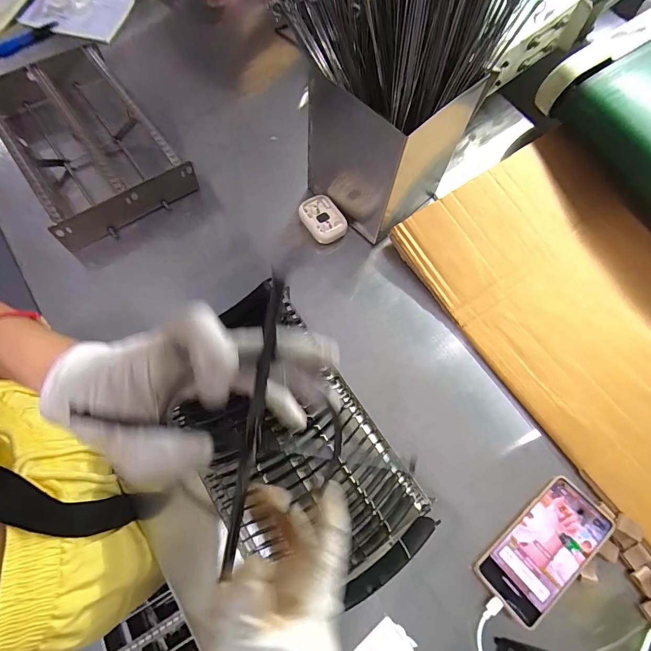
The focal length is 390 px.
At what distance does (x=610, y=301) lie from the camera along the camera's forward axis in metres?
0.571

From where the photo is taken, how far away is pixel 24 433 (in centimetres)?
34.1

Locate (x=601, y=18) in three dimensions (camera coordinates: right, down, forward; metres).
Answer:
(0.515, -0.574, 0.730)

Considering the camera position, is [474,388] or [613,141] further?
[613,141]

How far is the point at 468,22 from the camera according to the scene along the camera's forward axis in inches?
16.59

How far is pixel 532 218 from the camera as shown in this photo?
60.1 centimetres

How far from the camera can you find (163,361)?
18.2cm

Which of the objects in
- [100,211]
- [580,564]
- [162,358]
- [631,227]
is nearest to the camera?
[162,358]

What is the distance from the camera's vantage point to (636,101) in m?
0.575

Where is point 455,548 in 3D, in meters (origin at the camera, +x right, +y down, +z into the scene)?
(0.290, 0.499, 0.875)

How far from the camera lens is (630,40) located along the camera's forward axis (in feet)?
1.976

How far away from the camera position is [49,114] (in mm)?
670

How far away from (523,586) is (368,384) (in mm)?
279

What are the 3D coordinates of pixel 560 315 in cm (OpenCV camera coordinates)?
(33.7, -1.4, 56.1)

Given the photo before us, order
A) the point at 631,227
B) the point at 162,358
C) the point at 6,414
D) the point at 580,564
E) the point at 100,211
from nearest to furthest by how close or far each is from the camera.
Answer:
the point at 162,358 → the point at 6,414 → the point at 580,564 → the point at 100,211 → the point at 631,227

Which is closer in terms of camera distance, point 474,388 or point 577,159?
point 474,388

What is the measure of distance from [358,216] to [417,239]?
112 mm

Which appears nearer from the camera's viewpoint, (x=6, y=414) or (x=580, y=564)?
(x=6, y=414)

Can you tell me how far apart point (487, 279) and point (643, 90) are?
14.17 inches

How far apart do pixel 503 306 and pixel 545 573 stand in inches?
13.03

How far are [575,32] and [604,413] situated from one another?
63.2 cm

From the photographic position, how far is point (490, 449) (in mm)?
518

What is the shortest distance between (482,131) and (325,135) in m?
0.412
